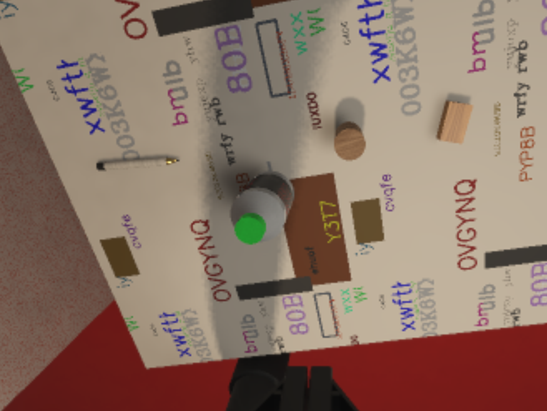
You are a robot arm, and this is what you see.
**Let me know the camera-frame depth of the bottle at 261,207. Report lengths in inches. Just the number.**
15.5

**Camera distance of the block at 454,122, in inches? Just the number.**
16.1

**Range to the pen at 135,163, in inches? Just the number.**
20.0

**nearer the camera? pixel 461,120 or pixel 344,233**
pixel 461,120

